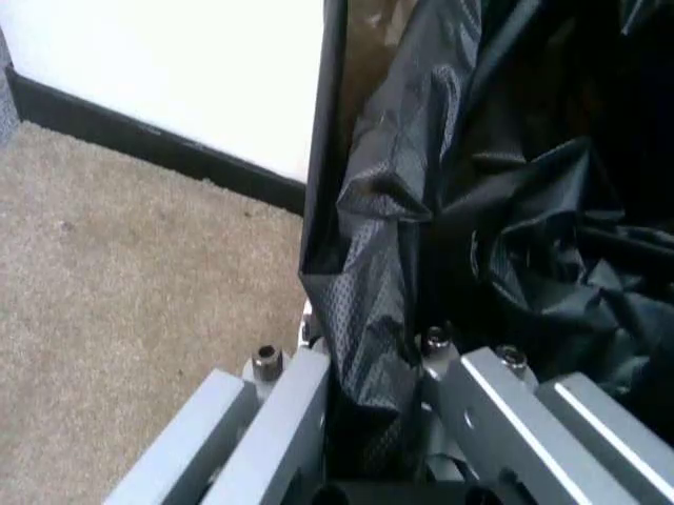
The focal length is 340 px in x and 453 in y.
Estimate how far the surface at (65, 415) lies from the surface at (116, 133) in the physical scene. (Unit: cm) roughly 31.2 centimeters
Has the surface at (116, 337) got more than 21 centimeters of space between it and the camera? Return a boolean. True
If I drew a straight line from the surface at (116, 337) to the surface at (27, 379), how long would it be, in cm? Roughly 8.1 centimeters in a straight line.
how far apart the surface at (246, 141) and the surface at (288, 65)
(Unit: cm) Roughly 11.7 centimeters in a straight line.
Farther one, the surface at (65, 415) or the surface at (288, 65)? the surface at (288, 65)
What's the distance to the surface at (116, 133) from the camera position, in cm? Estimated at 50.9 centimeters.
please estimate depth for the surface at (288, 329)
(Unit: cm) The camera is 48.2 centimeters from the surface at (288, 329).
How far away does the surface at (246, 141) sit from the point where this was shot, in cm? I'd say 51.5 centimeters.
